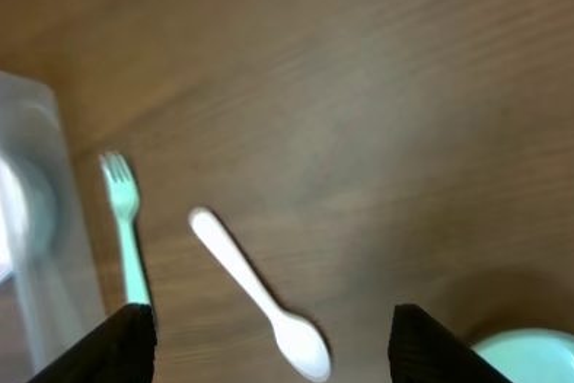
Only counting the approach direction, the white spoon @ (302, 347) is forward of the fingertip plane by one hundred ninety-seven millimetres.
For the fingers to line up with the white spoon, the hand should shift twenty-eight millimetres right.
